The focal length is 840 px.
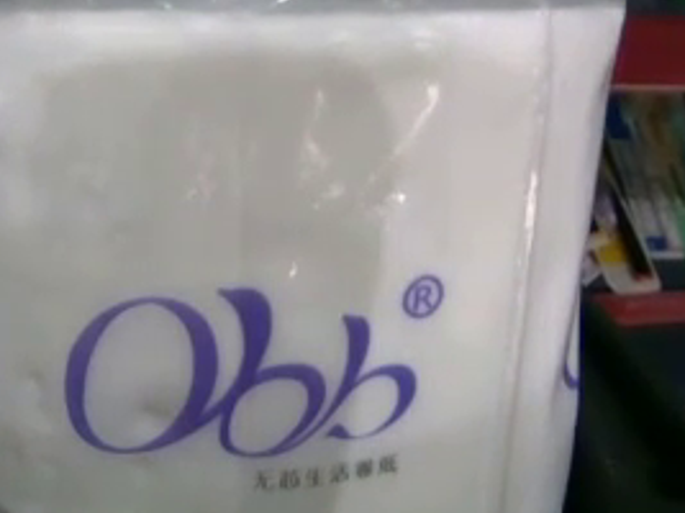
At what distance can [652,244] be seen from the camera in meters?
0.917

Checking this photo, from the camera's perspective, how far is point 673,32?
0.447 m

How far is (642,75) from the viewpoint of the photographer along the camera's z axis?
46.2cm

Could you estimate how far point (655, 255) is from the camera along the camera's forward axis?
0.914 meters

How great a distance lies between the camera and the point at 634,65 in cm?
45.5
